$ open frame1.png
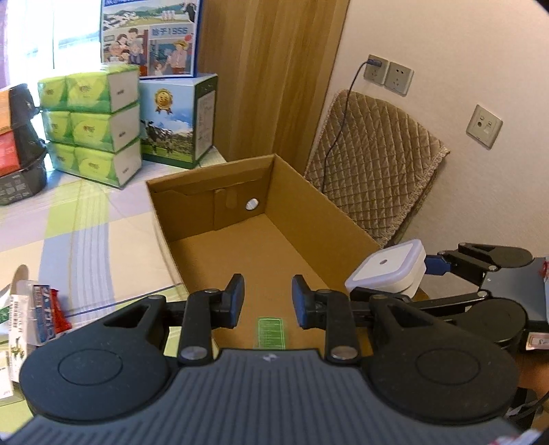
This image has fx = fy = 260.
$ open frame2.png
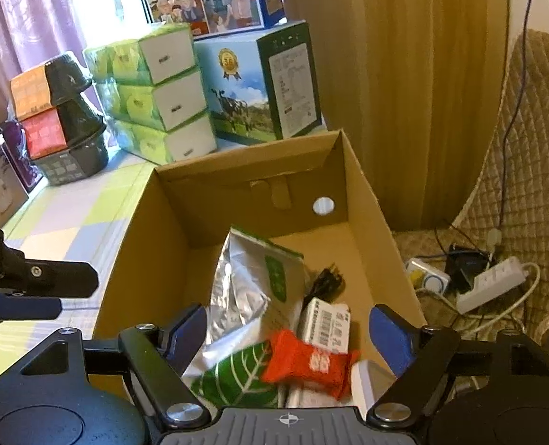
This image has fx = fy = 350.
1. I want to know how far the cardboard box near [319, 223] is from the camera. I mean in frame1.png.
about 363 mm
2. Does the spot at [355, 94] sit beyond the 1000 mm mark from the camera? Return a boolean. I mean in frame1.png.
false
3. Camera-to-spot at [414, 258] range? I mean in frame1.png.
about 178 mm
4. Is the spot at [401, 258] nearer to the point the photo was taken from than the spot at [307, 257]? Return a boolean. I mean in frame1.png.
true
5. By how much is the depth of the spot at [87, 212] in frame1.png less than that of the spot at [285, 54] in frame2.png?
101 mm
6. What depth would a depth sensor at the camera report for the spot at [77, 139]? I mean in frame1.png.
about 409 mm
